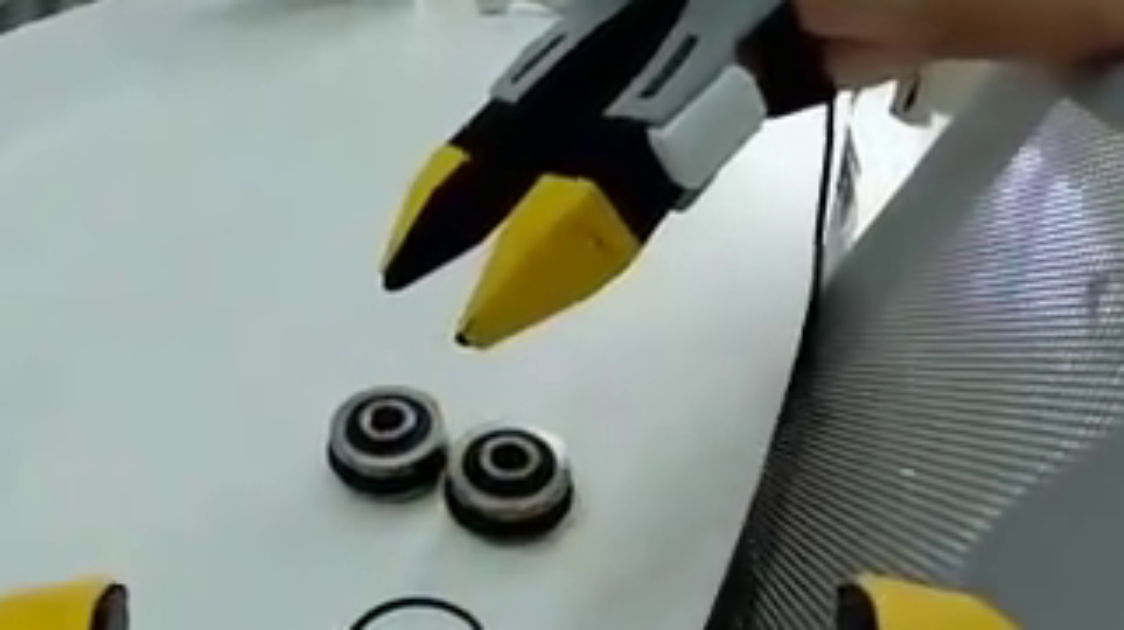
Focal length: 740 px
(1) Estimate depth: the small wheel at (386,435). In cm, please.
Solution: 25.1 centimeters
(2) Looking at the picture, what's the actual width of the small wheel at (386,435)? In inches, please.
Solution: 1.7 inches
